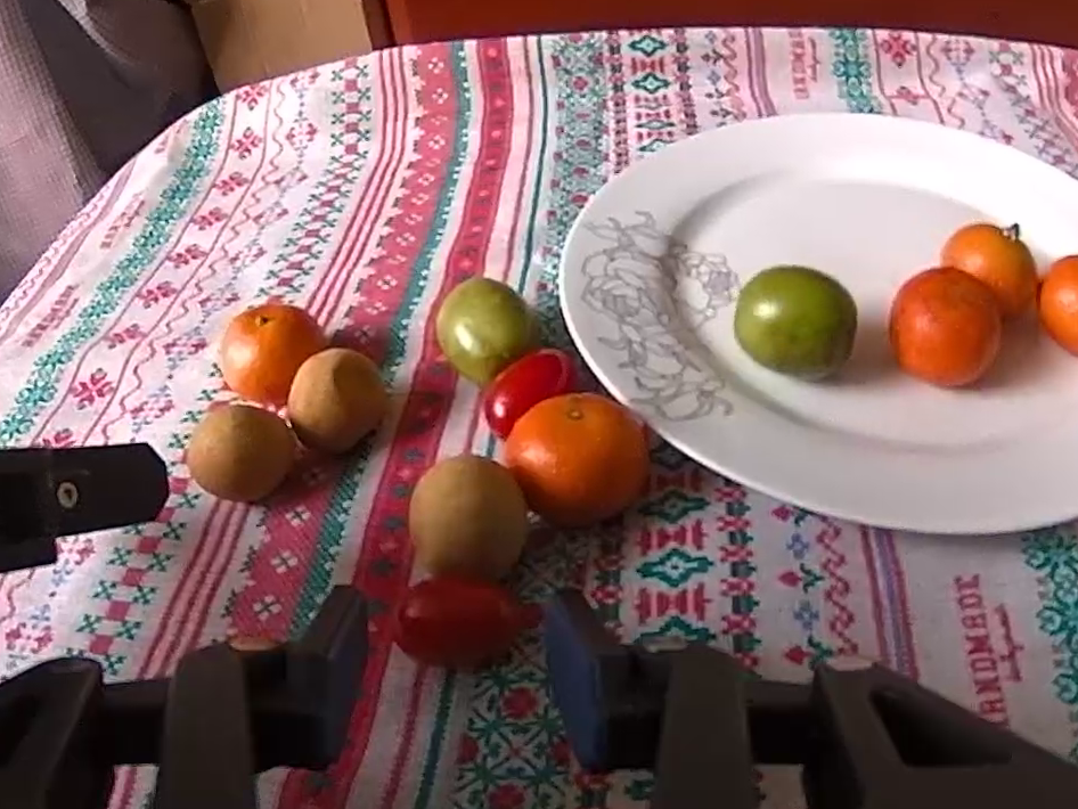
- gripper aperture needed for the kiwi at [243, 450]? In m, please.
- 0.027m
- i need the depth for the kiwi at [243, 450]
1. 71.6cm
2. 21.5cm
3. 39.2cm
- 2.
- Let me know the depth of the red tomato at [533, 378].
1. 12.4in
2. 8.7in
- 2.
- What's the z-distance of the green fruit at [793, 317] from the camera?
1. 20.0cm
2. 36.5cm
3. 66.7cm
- 1.
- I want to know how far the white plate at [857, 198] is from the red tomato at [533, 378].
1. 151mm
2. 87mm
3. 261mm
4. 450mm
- 1.
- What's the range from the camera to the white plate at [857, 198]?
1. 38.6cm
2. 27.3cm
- 2.
